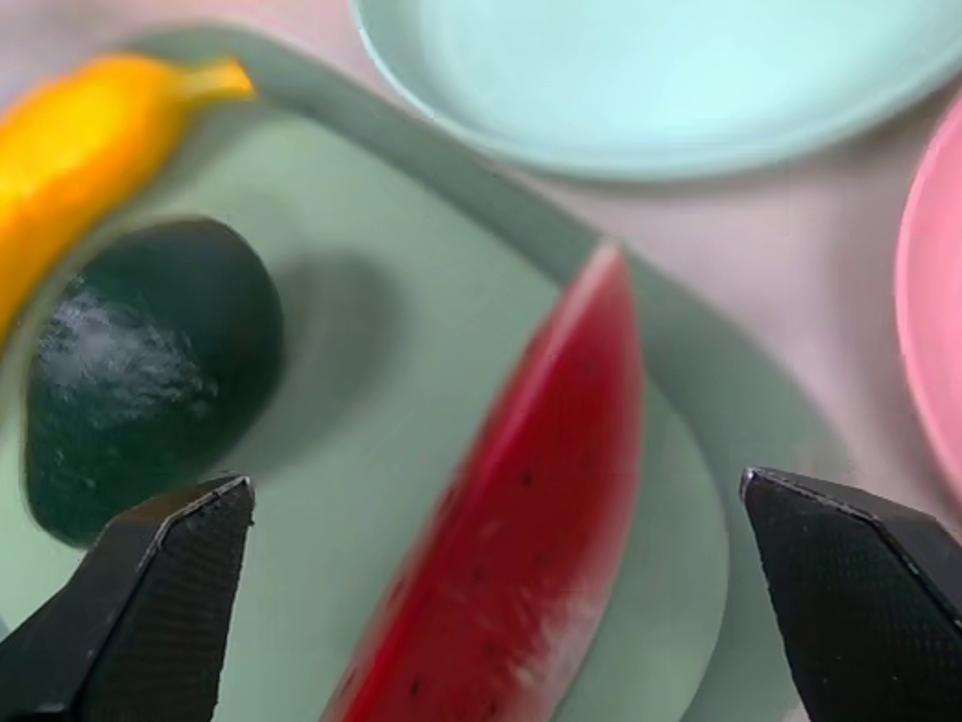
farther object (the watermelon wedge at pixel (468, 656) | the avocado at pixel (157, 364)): The avocado
